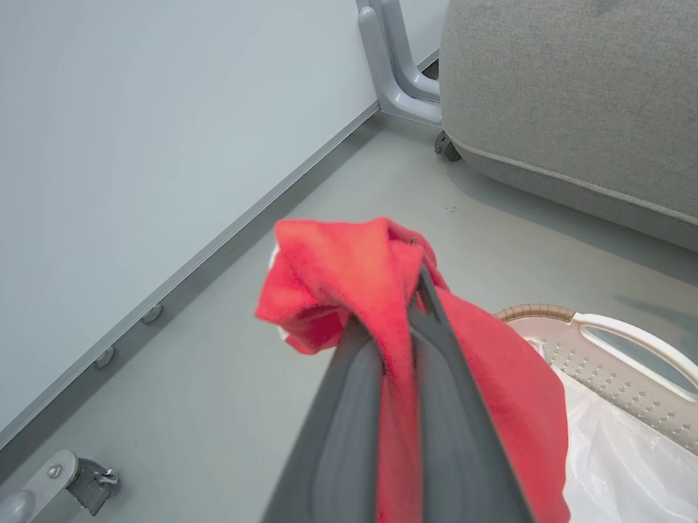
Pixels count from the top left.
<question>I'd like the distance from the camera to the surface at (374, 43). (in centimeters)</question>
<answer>60.4</answer>
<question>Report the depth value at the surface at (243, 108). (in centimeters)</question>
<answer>51.7</answer>
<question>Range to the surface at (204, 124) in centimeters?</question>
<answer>48.9</answer>
